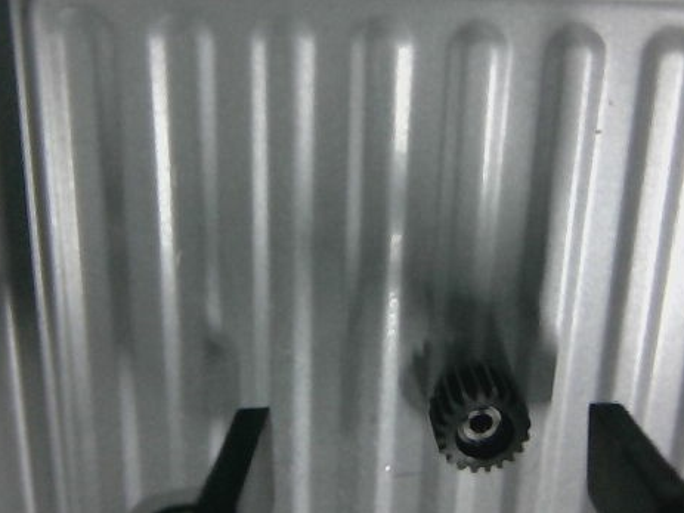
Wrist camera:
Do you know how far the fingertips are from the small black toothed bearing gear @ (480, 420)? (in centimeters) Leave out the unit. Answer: 1.4
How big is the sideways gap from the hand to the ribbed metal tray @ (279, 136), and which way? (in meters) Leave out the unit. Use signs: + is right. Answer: -0.032
